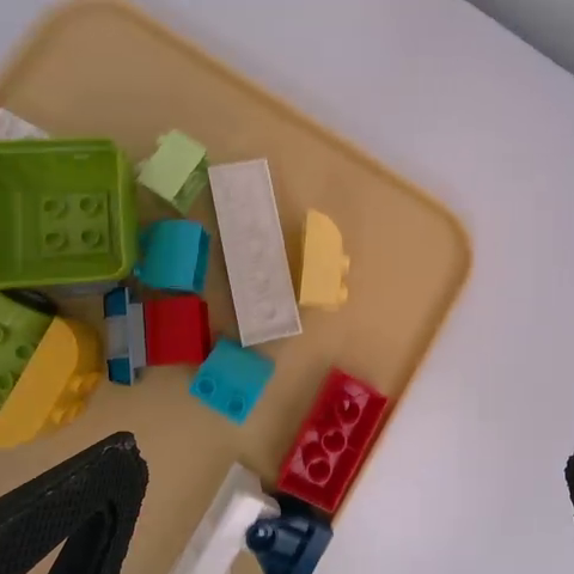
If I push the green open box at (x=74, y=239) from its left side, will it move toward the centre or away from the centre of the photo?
toward the centre
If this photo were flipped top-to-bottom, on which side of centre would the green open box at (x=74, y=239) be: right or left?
left
